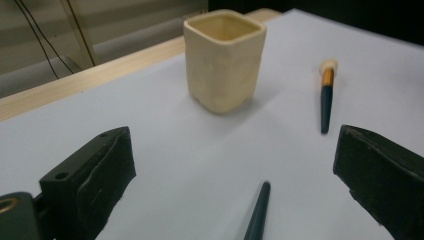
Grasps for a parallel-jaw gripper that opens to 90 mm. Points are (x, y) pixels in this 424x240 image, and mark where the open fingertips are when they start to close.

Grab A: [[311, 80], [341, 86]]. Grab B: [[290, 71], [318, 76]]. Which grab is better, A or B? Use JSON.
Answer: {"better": "A", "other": "misses"}

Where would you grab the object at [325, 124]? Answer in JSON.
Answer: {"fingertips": [[312, 92], [338, 98]]}

